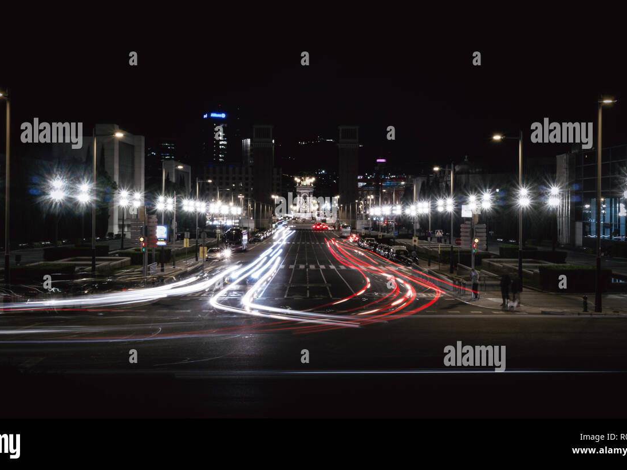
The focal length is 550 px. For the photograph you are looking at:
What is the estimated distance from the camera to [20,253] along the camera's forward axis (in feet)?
175

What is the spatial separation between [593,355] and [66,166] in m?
64.8

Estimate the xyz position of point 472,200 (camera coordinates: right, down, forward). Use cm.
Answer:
(1784, -391, 6226)

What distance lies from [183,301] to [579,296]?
63.3ft

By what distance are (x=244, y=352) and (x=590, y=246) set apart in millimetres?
56960

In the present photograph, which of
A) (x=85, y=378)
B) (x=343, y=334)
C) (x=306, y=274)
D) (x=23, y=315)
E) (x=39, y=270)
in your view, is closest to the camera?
(x=85, y=378)

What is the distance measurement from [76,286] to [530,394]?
23.0 metres

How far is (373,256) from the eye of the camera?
2303 inches

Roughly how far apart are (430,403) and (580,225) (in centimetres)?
6441

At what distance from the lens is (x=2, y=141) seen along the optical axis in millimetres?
74292

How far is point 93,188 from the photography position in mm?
31047

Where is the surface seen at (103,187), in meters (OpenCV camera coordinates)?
(-24.89, -5.64, 65.35)

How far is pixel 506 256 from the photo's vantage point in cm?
4701

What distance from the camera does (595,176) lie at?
208 feet

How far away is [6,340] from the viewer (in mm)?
15939

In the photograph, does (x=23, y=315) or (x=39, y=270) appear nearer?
(x=23, y=315)

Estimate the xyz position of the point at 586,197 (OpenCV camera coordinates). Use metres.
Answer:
(32.22, -4.39, 65.71)

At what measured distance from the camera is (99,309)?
22707mm

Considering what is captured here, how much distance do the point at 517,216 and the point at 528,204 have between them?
464cm

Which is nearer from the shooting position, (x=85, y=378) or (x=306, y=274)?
(x=85, y=378)

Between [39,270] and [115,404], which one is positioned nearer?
[115,404]

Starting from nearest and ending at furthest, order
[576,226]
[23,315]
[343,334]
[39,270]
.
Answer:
[343,334]
[23,315]
[39,270]
[576,226]

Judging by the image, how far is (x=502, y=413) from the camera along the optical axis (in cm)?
978
